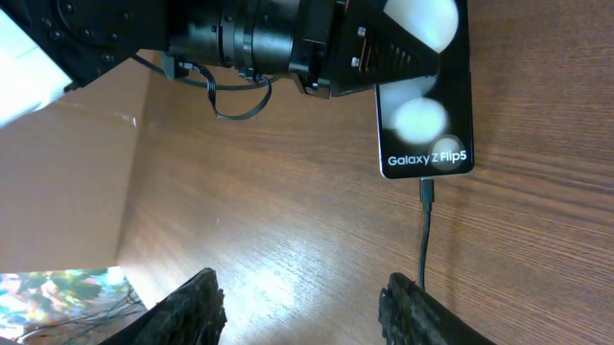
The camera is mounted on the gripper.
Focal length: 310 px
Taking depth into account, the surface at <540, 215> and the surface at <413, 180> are 9.5cm apart.
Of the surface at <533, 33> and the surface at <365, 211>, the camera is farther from the surface at <365, 211>.
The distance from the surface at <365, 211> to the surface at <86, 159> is 74.1cm.
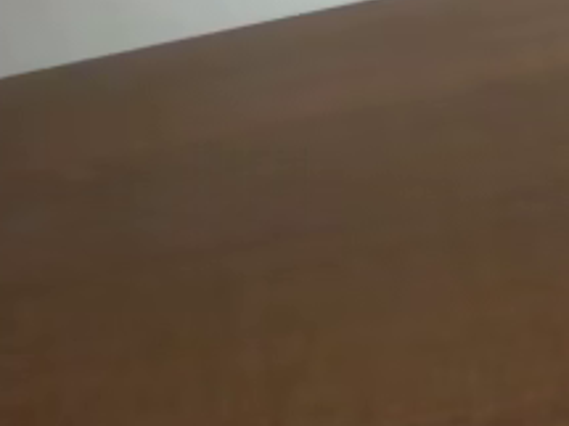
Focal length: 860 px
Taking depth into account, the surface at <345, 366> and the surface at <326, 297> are 4.0cm apart.
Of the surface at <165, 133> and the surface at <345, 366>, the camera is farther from the surface at <165, 133>.
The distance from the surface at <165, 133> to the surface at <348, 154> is 12.7cm.
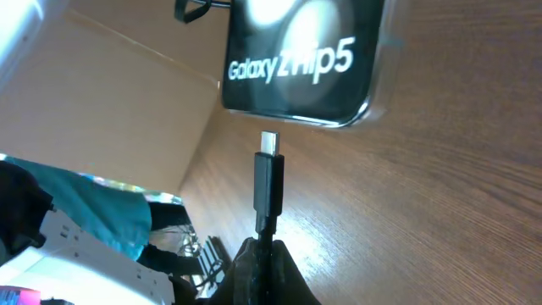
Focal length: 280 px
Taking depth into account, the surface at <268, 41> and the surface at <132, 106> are 81.1cm apart.
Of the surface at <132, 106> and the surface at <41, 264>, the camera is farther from the surface at <132, 106>.
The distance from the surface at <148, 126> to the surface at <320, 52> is 84.5cm.
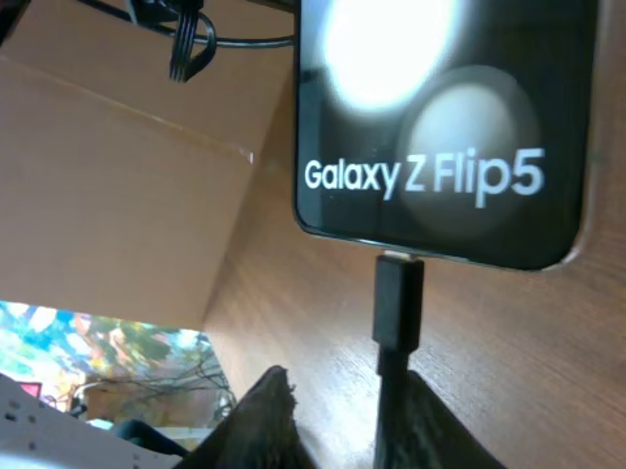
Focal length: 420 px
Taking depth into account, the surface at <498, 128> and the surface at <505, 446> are 31.3cm apart.
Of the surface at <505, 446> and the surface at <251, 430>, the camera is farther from the surface at <505, 446>.
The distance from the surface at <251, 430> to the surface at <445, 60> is 7.0cm.
